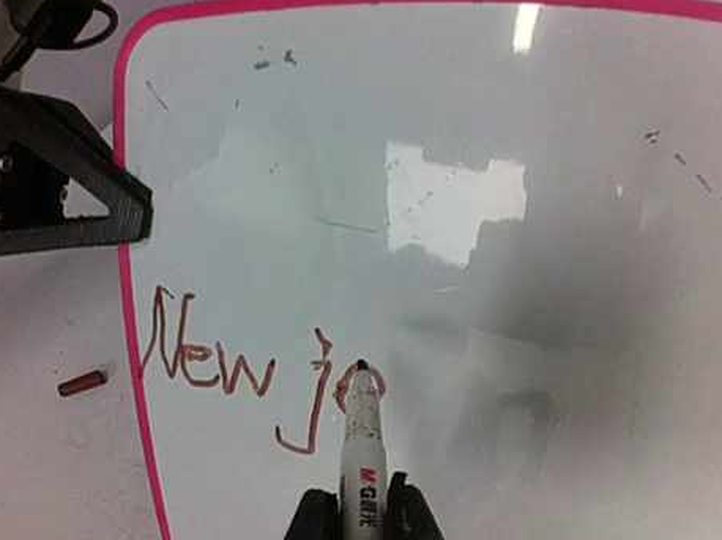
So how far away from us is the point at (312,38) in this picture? around 157mm
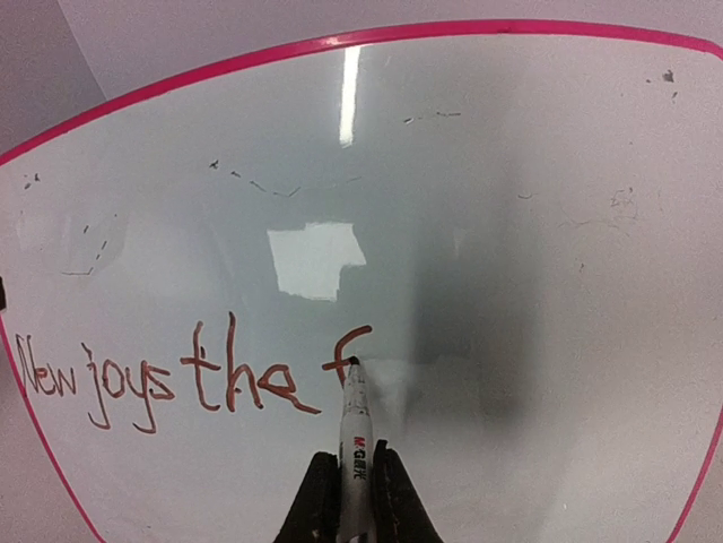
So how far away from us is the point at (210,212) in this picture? around 135mm
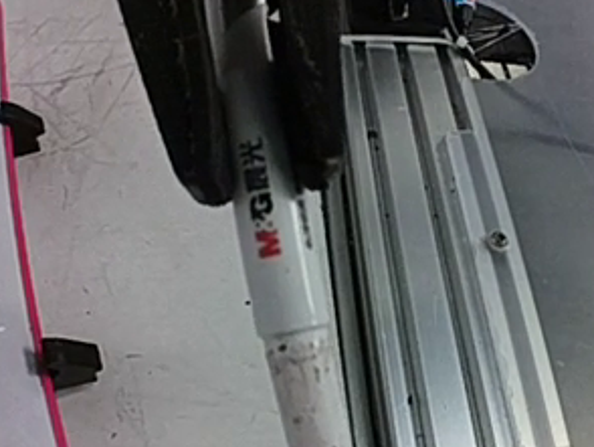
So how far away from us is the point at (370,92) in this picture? around 443mm
